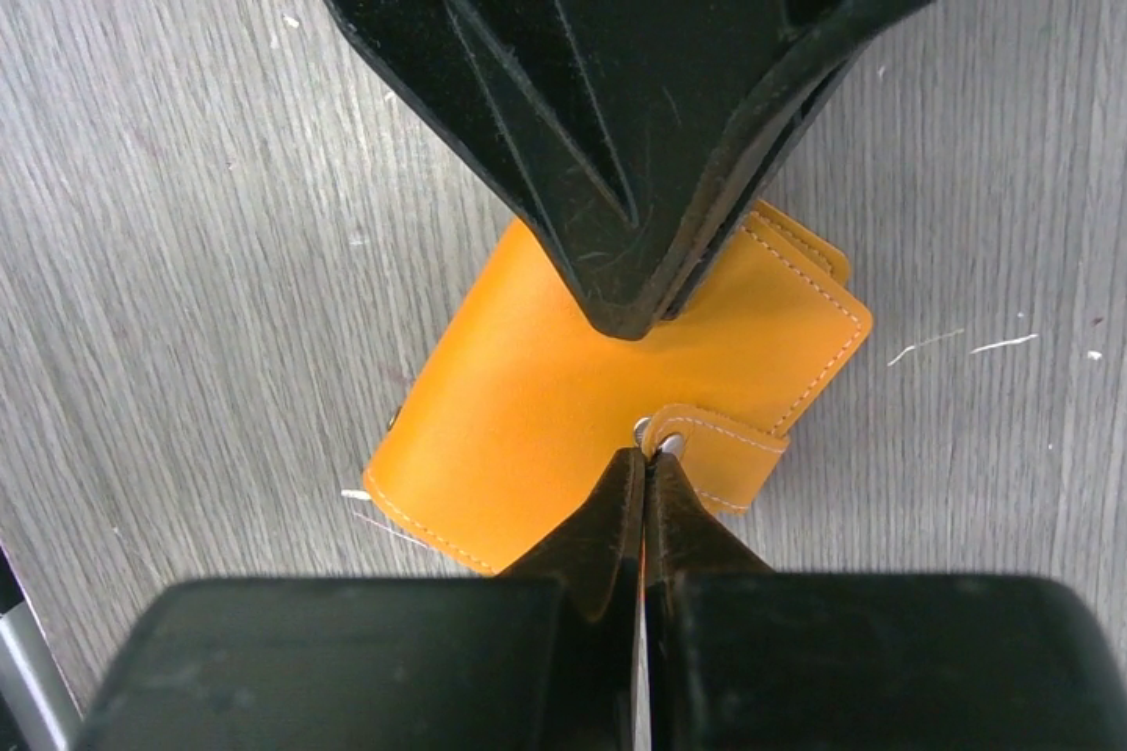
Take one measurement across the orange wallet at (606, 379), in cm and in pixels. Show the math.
Real size ≈ 7.9 cm
Edges: (470, 292), (764, 481)
Size in pixels = √((764 - 470)² + (481 - 292)²) = 350 px
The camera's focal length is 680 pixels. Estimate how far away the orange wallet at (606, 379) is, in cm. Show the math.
Distance = focal length × real size / size in pixels = 680 × 7.9 / 350 = 15.3 cm
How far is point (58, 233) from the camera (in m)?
0.153
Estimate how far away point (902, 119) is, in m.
0.153
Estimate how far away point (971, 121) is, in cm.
15.4
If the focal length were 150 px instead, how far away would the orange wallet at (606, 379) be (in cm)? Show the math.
Distance = focal length × real size / size in pixels = 150 × 7.9 / 350 = 3.4 cm
